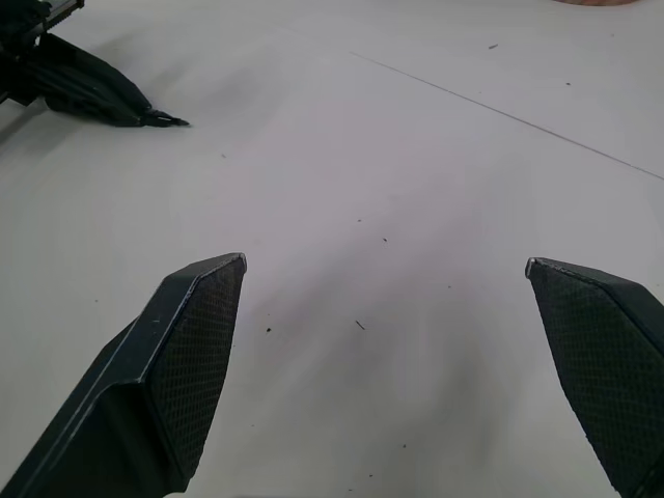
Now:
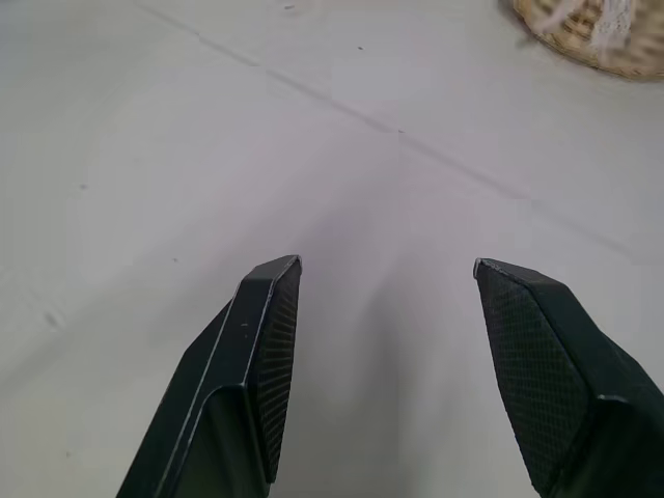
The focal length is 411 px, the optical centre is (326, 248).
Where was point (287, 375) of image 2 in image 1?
on the gripper
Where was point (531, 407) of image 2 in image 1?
on the gripper
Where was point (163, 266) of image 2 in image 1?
[433, 276]
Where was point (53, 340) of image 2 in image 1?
[356, 335]
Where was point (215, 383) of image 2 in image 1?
on the gripper
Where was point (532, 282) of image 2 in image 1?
on the gripper
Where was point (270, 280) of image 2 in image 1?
on the gripper
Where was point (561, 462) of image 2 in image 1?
on the gripper
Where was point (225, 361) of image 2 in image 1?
on the gripper
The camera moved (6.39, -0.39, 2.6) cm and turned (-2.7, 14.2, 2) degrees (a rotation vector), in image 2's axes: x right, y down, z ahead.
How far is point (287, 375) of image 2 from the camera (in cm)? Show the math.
Same point in image 1: it moves with the camera, so can't triangulate
Depth ≈ 7.8 cm
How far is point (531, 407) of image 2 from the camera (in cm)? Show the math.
Same point in image 1: it moves with the camera, so can't triangulate
Depth ≈ 7.2 cm
